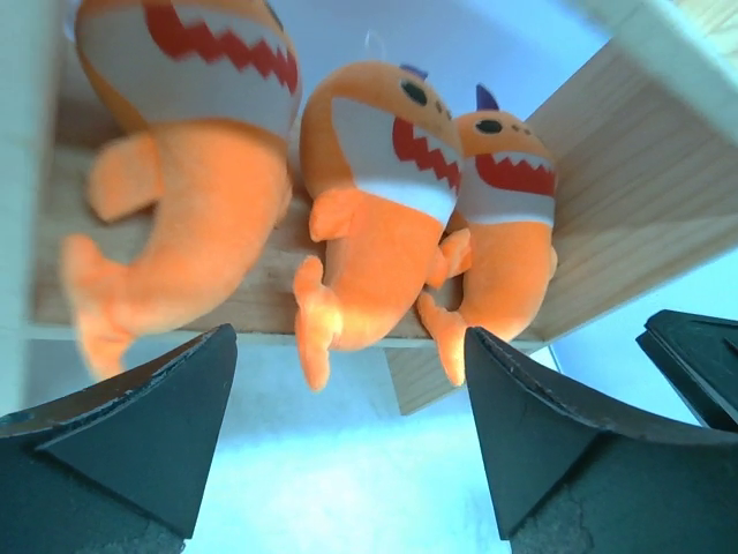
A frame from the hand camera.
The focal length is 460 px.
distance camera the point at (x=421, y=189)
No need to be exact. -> 28 centimeters
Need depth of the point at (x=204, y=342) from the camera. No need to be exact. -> 12 centimeters
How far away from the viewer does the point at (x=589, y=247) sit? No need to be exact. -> 37 centimeters
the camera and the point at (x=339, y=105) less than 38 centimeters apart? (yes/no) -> Yes
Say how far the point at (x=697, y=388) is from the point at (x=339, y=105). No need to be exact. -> 25 centimeters
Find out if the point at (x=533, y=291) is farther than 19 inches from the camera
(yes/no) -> No
